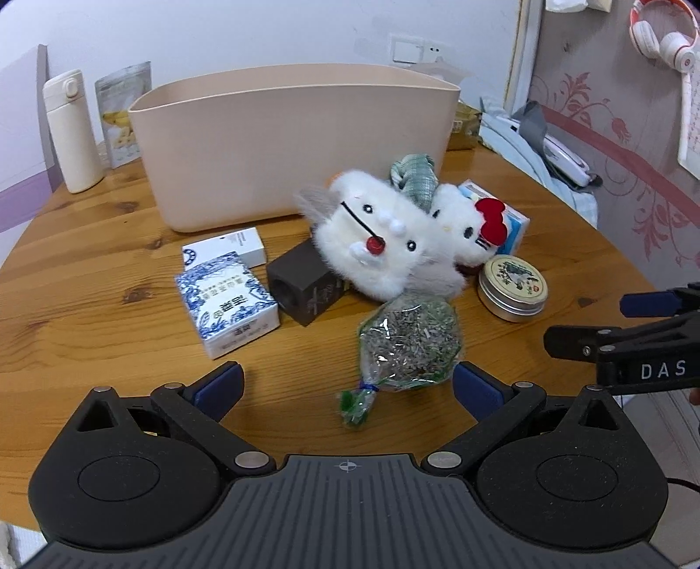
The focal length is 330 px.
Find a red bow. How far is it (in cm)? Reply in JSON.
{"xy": [492, 208], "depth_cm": 21.2}
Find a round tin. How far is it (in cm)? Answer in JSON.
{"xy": [511, 287], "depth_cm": 20.2}
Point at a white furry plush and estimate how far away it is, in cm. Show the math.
Location: (414, 259)
Edges: (348, 279), (412, 202)
Span in pixels = sqrt((412 - 348)^2 + (279 - 202)^2) = 100 px
True span: about 5.9 cm
Depth = focal length * true span / span in pixels = 330 * 5.9 / 100 = 19.5 cm
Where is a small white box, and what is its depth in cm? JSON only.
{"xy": [244, 241], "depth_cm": 23.3}
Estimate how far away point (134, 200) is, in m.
0.314
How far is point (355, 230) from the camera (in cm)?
17.9
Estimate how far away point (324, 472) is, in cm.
5.7
